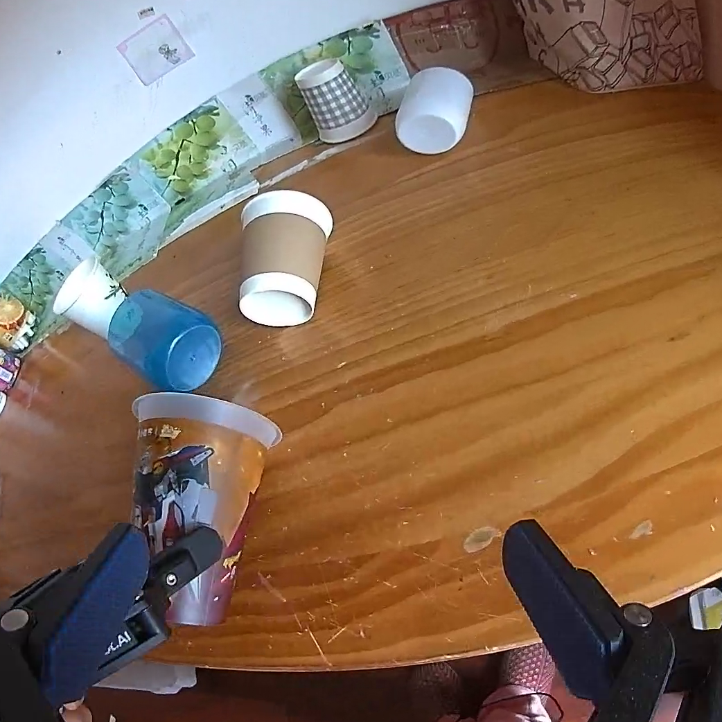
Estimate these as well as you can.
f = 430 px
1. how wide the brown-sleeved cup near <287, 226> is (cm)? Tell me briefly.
For the brown-sleeved cup near <287, 226>, the width is 5.6 cm.
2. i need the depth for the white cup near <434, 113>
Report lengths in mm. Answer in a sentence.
From the viewpoint of this photo, the white cup near <434, 113> is 286 mm away.
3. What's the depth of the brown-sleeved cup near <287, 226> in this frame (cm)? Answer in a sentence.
From the lens, the brown-sleeved cup near <287, 226> is about 27.8 cm away.
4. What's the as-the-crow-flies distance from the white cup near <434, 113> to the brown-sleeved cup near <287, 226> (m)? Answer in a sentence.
As the crow flies, the white cup near <434, 113> to the brown-sleeved cup near <287, 226> is 0.163 m.
